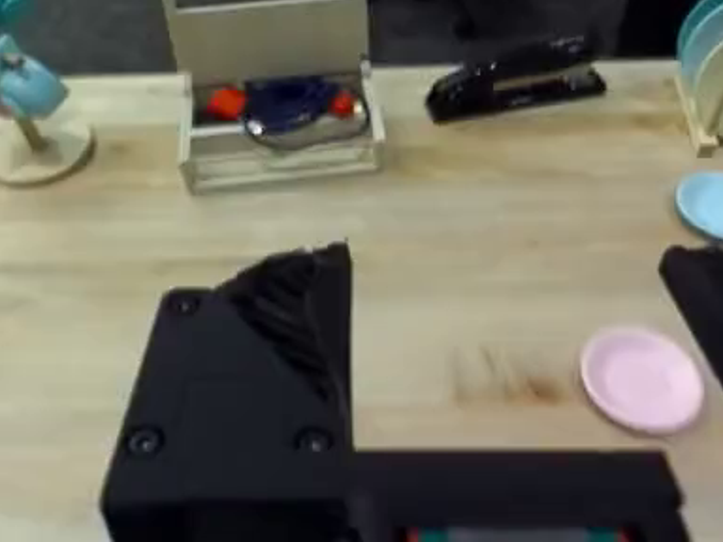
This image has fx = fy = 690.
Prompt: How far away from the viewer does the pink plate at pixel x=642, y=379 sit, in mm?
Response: ~476 mm.

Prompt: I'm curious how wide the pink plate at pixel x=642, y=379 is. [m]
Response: ~0.084 m.

